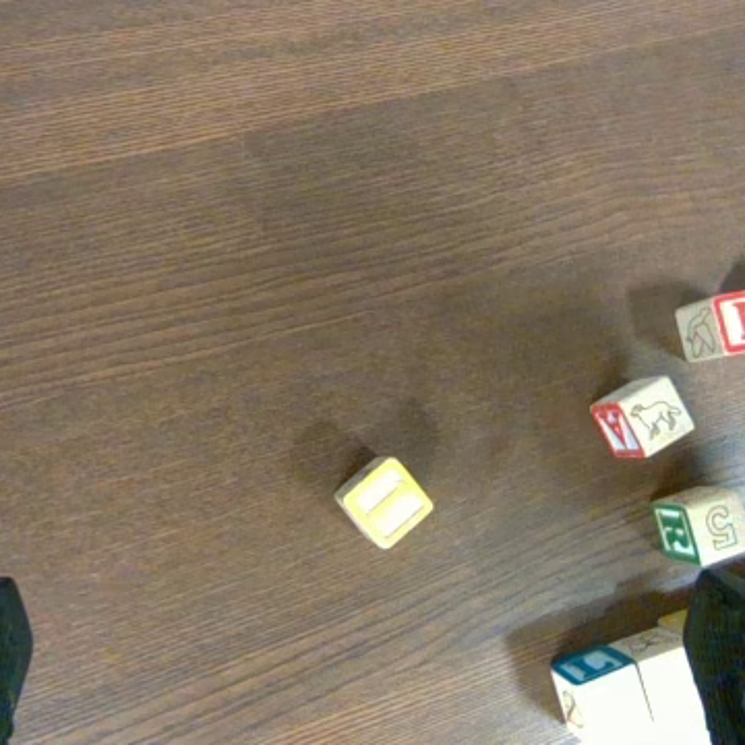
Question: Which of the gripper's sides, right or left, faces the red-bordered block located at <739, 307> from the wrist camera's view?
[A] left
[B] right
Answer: B

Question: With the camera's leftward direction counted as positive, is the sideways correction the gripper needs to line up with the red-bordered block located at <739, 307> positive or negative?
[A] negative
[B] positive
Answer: A

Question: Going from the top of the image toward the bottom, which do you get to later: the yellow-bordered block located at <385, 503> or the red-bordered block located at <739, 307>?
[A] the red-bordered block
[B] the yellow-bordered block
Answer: B

